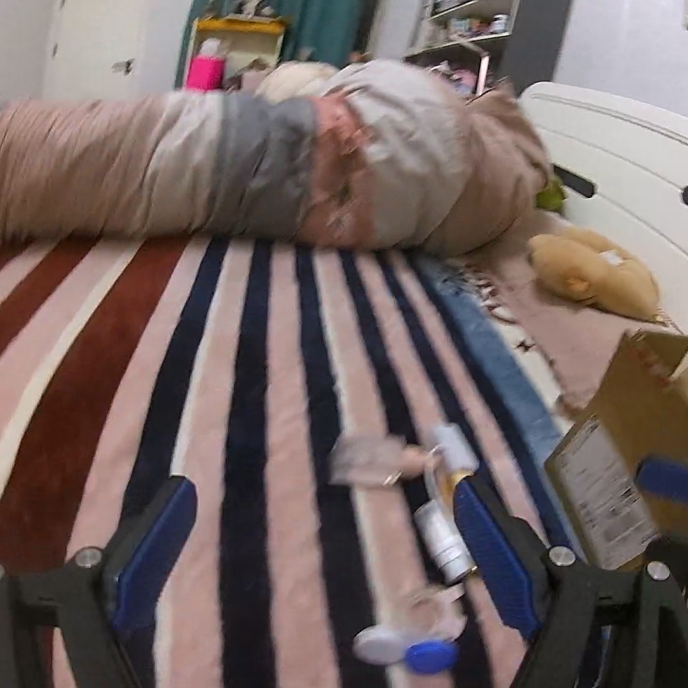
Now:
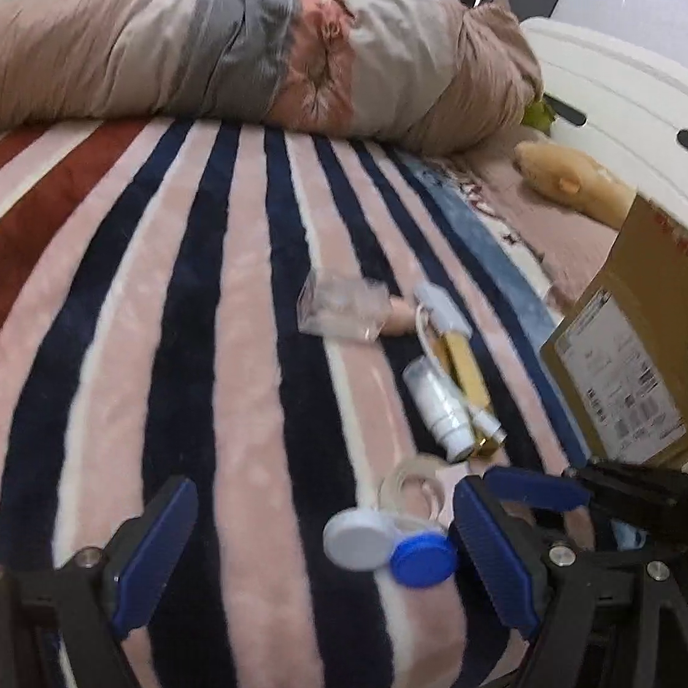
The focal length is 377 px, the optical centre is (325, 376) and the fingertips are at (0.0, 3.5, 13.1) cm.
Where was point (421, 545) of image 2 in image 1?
[427, 648]
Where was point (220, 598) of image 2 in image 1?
[274, 685]
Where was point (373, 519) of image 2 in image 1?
[386, 634]
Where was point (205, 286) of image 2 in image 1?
[254, 444]
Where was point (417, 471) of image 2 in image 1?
[423, 593]
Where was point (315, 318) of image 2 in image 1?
[344, 472]
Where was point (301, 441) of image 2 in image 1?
[334, 572]
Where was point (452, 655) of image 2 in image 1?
out of view
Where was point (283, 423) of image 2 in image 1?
[321, 560]
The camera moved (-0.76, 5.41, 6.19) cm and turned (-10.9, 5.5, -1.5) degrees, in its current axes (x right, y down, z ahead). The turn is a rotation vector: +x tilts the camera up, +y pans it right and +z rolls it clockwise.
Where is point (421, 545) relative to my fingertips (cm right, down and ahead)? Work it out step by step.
In image 1: (427, 648)
Lens distortion: too large to triangulate
Depth ≈ 14.1 cm
Right of the camera ≈ 4.0 cm
Down from the camera ≈ 7.0 cm
Offset = (right, down, depth) - fingertips = (4.0, 7.0, 14.1) - (0.0, 3.5, 13.1) = (4.0, 3.5, 1.0) cm
Between the fingers? no
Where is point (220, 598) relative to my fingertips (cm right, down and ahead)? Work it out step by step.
In image 1: (274, 685)
Lens distortion: noticeable, but triangulation still works here
Corrected for the turn = (274, 685) rotated by (10.9, -5.5, 1.5) degrees = (239, 582)
Shift in x = 239 - 220 = 19 px
Pixels from centre = 239 - 325 = -86 px
Depth = (focal length · move right - pixels from centre · move ahead) / shift = (377 · (-0.76) - (-86) · 6.19) / 19 = (-286.52 - (-532.34)) / 19 = 245.82 / 19 = 12.9 cm
Right of the camera ≈ -4.3 cm
Down from the camera ≈ 9.0 cm
Offset = (right, down, depth) - fingertips = (-4.3, 9.0, 12.9) - (0.0, 3.5, 13.1) = (-4.3, 5.5, -0.2) cm
Between the fingers? no
